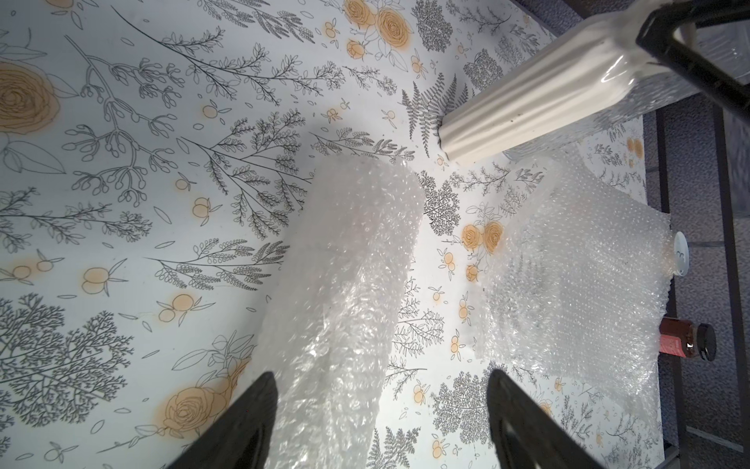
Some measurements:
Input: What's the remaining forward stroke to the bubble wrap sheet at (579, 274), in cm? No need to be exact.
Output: 28 centimeters.
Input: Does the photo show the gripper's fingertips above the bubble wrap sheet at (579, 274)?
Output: No.
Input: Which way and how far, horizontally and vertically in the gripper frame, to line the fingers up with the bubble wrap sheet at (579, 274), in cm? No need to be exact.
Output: Right 32 centimeters, down 15 centimeters.
